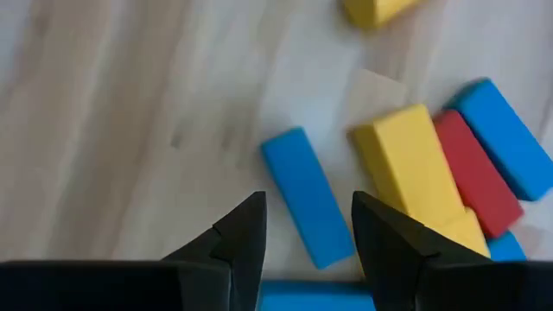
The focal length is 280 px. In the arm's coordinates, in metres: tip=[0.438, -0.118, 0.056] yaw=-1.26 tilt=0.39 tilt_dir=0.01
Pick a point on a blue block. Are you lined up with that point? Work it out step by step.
Blue block: pixel (289, 154)
Spot straight below the gripper: (290, 192)
Gap right in the picture ~ -0.001 m
Gap up in the picture ~ 0.021 m
Picture right, in the arm's axes = (cos(yaw), sin(yaw)) = (cos(-1.26), sin(-1.26)) = (0.306, -0.952)
Picture up, in the arm's axes = (-sin(yaw), cos(yaw)) = (0.952, 0.306)
Move = gap right * picture right + gap up * picture up = -0.001 * (0.306, -0.952) + 0.021 * (0.952, 0.306) = (0.020, 0.007) m
Goal = tip + move = (0.438, -0.118) + (0.020, 0.007) = (0.458, -0.111) m
Distance to move = sqrt(0.020**2 + 0.007**2) = 0.021 m
Lined up (within 0.02 m)? 0.021 >= 0.02, so no
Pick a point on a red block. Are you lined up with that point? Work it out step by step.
Red block: pixel (488, 197)
Spot straight below the gripper: (290, 192)
Gap right in the picture ~ 0.120 m
Gap up in the picture ~ -0.004 m
Picture right, in the arm's axes = (cos(yaw), sin(yaw)) = (cos(-1.26), sin(-1.26)) = (0.306, -0.952)
Picture up, in the arm's axes = (-sin(yaw), cos(yaw)) = (0.952, 0.306)
Move = gap right * picture right + gap up * picture up = 0.120 * (0.306, -0.952) + (-0.004) * (0.952, 0.306) = (0.033, -0.115) m
Goal = tip + move = (0.438, -0.118) + (0.033, -0.115) = (0.471, -0.233) m
Distance to move = sqrt(0.033**2 + (-0.115)**2) = 0.120 m
Lined up (within 0.02 m)? 0.120 >= 0.02, so no
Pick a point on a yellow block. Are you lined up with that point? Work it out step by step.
Yellow block: pixel (365, 17)
Spot straight below the gripper: (290, 192)
Gap right in the picture ~ 0.038 m
Gap up in the picture ~ 0.093 m
Picture right, in the arm's axes = (cos(yaw), sin(yaw)) = (cos(-1.26), sin(-1.26)) = (0.306, -0.952)
Picture up, in the arm's axes = (-sin(yaw), cos(yaw)) = (0.952, 0.306)
Move = gap right * picture right + gap up * picture up = 0.038 * (0.306, -0.952) + 0.093 * (0.952, 0.306) = (0.100, -0.008) m
Goal = tip + move = (0.438, -0.118) + (0.100, -0.008) = (0.538, -0.126) m
Distance to move = sqrt(0.100**2 + (-0.008)**2) = 0.100 m
Lined up (within 0.02 m)? 0.100 >= 0.02, so no
